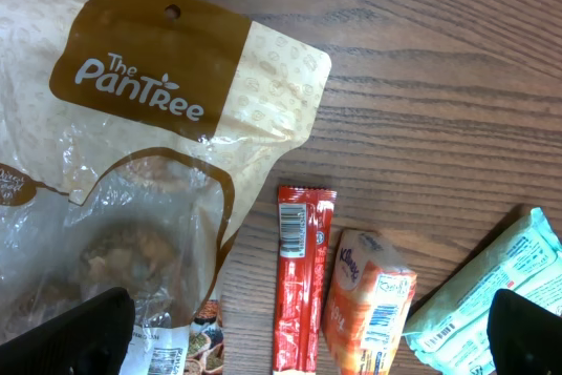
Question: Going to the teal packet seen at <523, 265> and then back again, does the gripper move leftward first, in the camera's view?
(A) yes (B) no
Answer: B

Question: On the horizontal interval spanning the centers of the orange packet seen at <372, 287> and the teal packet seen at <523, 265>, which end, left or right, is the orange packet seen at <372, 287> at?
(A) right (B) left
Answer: B

